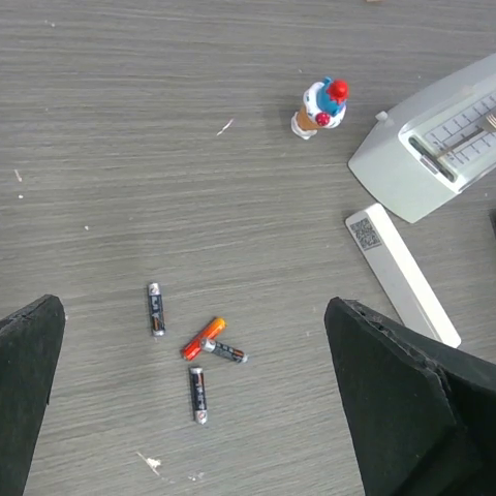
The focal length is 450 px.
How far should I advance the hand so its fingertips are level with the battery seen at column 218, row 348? 3.3 inches.
